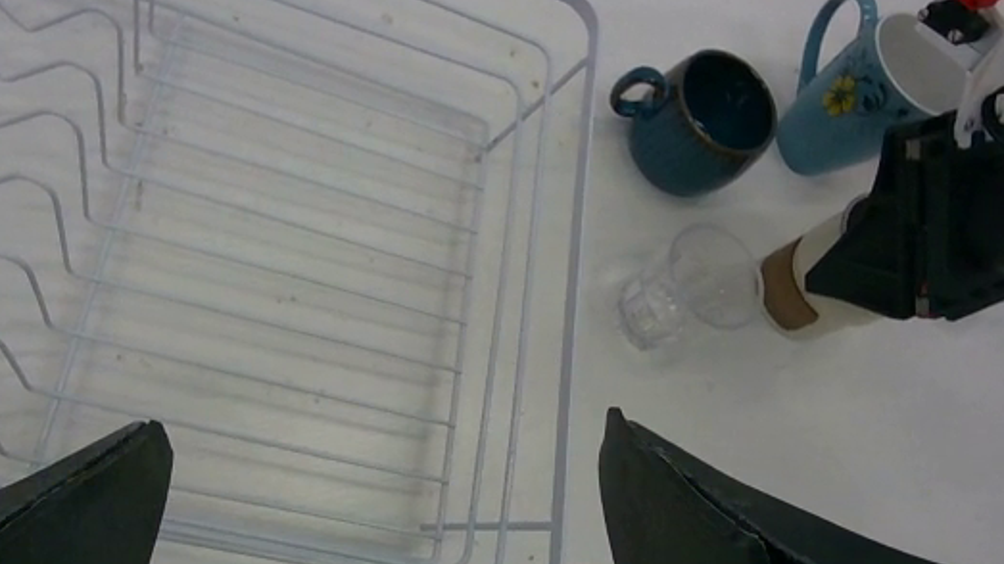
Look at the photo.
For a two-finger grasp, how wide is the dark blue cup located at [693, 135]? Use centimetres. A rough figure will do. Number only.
9
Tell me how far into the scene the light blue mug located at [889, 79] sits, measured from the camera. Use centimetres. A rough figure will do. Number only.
46
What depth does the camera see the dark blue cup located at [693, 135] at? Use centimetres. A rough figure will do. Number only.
46
